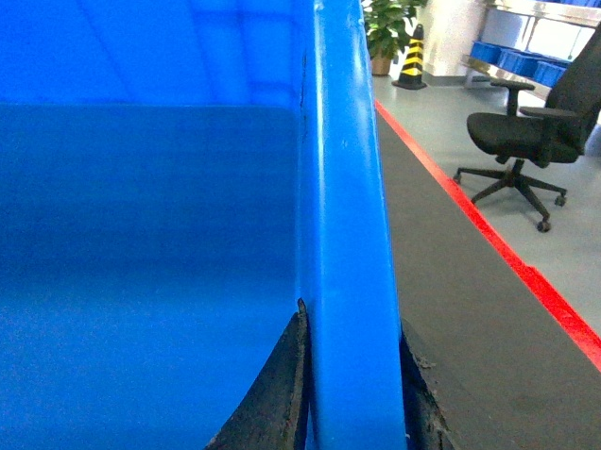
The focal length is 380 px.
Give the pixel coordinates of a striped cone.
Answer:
(411,58)

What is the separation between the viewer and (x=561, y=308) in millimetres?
483

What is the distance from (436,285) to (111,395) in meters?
0.432

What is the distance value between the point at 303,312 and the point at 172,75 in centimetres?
23.7

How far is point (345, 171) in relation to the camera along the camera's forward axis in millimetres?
85

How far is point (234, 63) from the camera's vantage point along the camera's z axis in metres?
0.251

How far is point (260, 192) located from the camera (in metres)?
0.252

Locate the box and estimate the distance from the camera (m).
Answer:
(141, 244), 0.234 m

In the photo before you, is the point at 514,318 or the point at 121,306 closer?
the point at 121,306

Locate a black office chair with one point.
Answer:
[523,141]

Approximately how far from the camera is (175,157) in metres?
0.260

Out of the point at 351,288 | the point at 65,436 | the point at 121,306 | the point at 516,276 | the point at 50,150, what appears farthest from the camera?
the point at 516,276

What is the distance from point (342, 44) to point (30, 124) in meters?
0.274

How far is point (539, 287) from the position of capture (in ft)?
1.696

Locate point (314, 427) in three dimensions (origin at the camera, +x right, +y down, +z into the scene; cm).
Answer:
(0.3, 3.8, 7.0)

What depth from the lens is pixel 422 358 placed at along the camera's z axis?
0.249 feet

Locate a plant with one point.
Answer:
[387, 27]

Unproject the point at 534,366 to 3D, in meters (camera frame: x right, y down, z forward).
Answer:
(0.264, 0.160, 0.416)

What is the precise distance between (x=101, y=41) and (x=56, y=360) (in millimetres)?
195

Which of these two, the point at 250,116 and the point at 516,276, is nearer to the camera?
the point at 250,116

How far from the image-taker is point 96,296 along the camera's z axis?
9.48 inches
